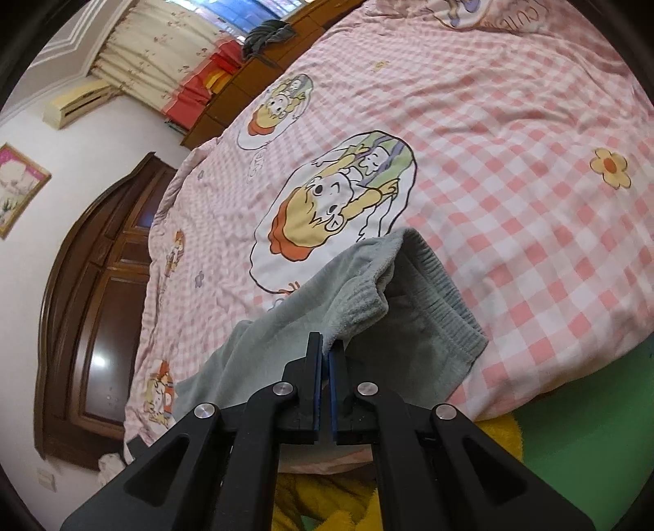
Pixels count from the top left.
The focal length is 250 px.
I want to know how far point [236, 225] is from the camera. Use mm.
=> 578 millimeters
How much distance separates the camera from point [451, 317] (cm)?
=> 16.7 centimeters
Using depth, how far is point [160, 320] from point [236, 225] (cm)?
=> 50.1 centimeters
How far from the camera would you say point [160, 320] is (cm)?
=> 74.9 centimeters
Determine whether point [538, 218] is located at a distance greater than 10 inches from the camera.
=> No
